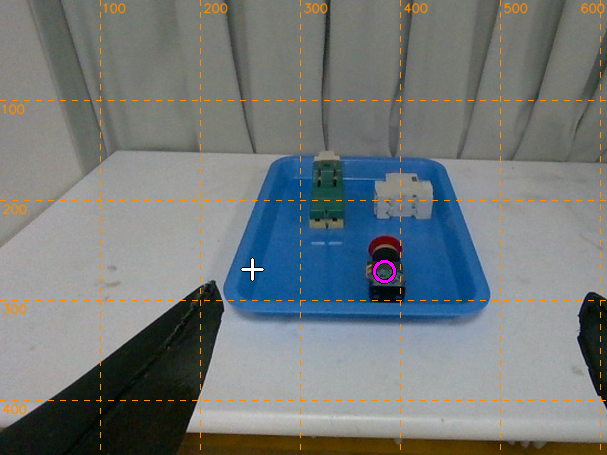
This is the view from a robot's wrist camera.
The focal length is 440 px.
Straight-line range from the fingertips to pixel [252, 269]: 40.1 cm.
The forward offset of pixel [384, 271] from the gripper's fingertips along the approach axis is 27.8 cm.
